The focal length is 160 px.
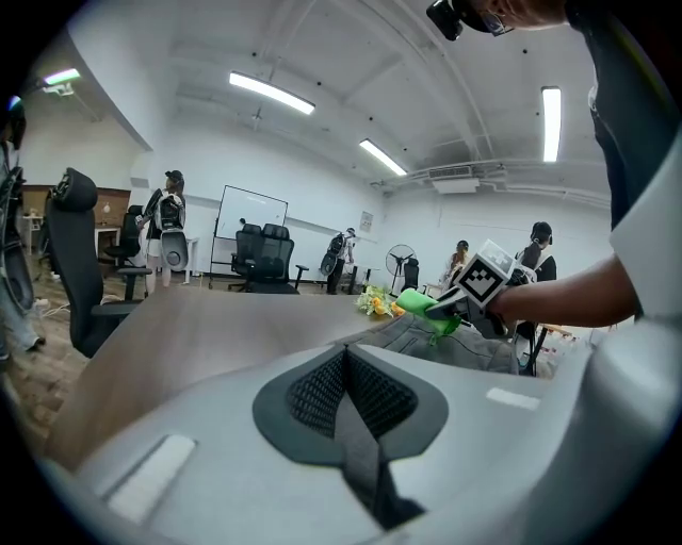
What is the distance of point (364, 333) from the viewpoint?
348 mm

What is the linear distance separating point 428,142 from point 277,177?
9.851 feet

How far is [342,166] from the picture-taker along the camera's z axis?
141.23 inches

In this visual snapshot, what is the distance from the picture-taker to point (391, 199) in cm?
445.2

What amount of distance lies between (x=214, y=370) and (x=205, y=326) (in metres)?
0.151

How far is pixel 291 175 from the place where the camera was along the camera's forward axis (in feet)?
9.794

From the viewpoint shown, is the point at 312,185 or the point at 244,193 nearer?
the point at 244,193

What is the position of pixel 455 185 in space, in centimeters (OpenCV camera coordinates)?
(227.9, -165.7, 261.7)

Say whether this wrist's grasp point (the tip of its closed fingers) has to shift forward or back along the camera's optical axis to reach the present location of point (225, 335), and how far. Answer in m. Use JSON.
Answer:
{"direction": "forward", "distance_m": 0.186}

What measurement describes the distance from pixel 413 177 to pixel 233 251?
405.3 cm

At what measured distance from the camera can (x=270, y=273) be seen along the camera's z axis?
1786mm

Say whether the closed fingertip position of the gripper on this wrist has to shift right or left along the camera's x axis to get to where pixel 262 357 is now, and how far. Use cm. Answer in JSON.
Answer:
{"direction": "left", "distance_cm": 16.1}

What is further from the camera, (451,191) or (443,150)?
(451,191)

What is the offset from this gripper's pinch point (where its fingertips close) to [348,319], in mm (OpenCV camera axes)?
(19, 129, 442)

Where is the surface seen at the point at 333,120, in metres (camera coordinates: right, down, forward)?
(-0.150, -2.622, 2.257)

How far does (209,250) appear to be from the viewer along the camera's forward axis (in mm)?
2492

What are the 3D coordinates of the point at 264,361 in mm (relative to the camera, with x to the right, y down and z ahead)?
(-145, 176, 263)

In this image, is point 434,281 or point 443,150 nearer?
point 443,150

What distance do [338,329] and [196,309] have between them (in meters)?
0.413

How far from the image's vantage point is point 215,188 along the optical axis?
7.496 ft

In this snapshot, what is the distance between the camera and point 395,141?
2.547m

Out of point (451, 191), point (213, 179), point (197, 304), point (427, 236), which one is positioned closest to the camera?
point (197, 304)

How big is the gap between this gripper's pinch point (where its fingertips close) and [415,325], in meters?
0.367

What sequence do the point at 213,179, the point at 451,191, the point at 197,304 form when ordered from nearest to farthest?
the point at 197,304 < the point at 213,179 < the point at 451,191

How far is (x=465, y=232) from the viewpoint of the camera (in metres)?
2.895

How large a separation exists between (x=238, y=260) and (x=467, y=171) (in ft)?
13.747

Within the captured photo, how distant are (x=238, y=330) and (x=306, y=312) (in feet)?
0.796
